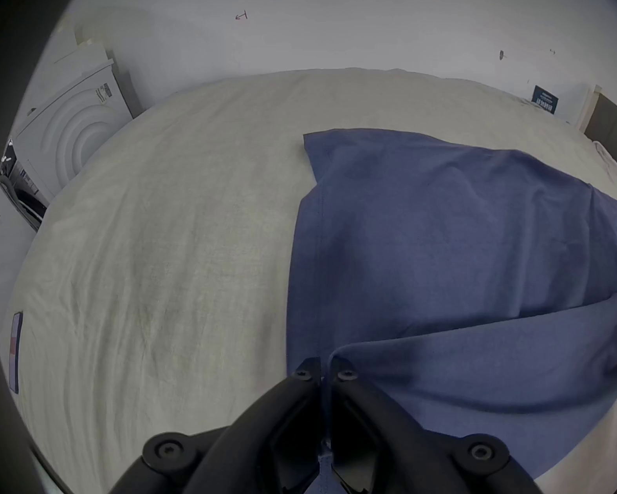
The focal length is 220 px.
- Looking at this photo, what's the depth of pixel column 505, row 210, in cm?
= 15.1
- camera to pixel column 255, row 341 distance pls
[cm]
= 12.5
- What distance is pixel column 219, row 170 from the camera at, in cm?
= 23.1
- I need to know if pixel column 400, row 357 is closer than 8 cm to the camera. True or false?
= False
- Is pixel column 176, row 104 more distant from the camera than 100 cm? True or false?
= False
